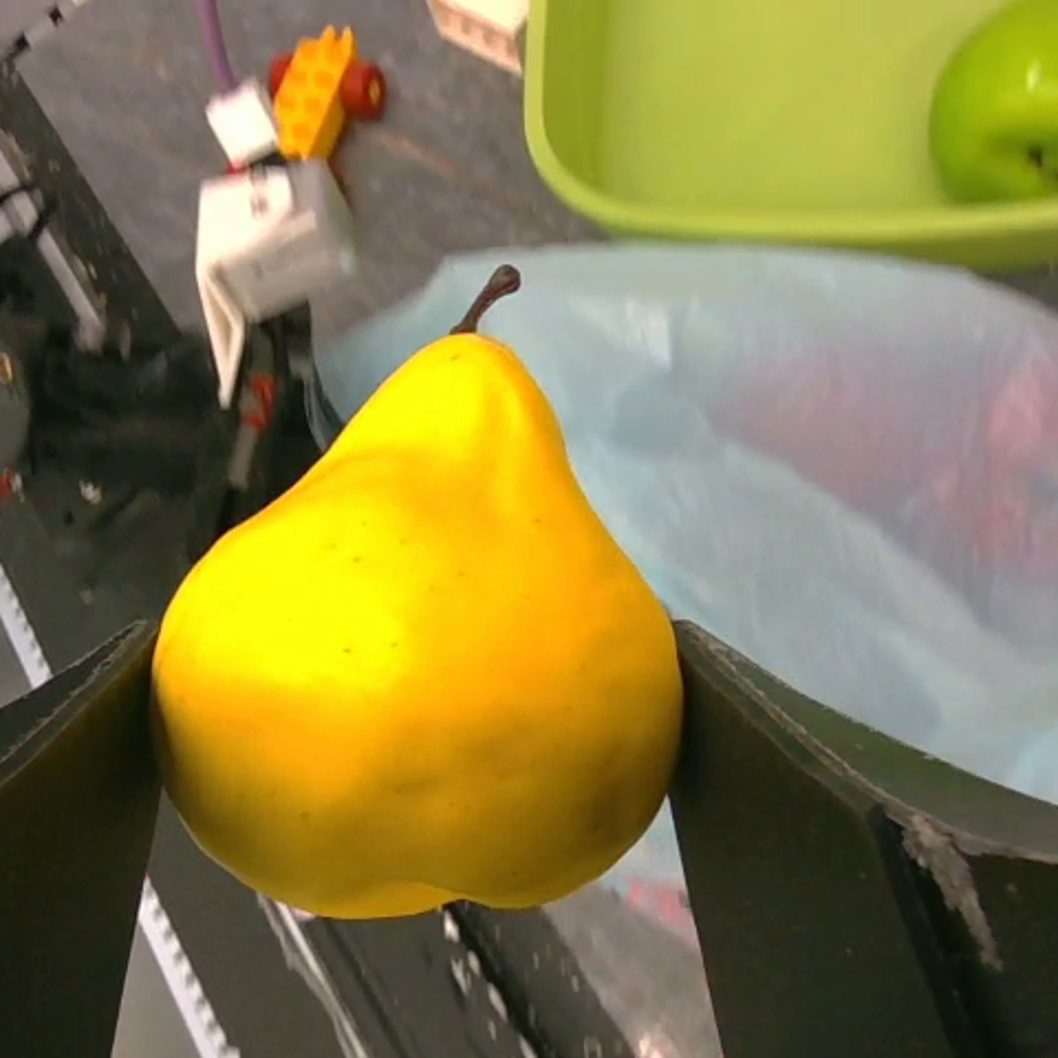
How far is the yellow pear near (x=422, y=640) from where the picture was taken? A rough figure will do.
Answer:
11 cm
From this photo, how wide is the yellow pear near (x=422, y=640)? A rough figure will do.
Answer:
6 cm
